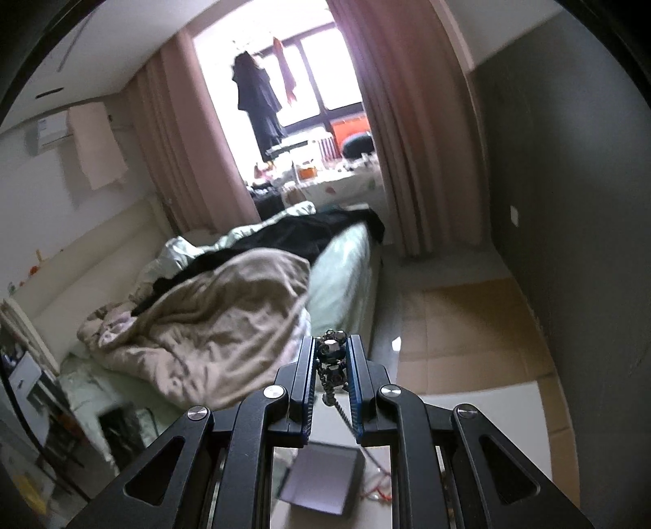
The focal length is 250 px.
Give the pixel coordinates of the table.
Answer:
[488,411]

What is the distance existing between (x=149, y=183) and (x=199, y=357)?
217.0 cm

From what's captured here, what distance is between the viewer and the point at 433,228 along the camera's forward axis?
1.487 metres

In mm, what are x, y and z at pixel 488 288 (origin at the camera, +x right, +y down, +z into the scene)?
(863, 44, 1162)

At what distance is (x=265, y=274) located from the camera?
2.378 feet

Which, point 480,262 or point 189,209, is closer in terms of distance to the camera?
point 480,262

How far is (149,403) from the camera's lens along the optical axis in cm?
53.6

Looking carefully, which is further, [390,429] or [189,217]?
[189,217]

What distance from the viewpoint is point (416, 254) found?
158.5cm

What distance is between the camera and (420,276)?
4.772 ft

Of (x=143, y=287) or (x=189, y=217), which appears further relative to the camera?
(x=189, y=217)

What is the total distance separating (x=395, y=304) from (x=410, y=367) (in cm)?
43.3

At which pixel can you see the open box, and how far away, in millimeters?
[322,480], 279 millimeters

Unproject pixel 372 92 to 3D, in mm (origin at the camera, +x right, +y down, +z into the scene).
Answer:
(239, -1043, 1092)

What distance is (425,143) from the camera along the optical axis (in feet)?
3.980

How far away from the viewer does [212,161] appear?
1.577m

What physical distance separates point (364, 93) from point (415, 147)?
428mm

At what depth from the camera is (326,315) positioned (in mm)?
711

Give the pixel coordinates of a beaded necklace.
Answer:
[333, 358]

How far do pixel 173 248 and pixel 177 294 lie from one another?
47.8cm
